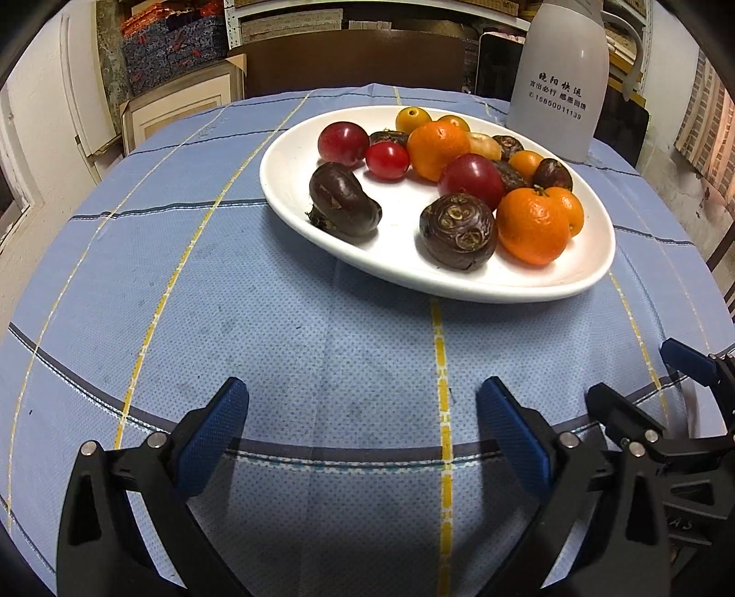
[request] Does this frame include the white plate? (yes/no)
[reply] Yes.
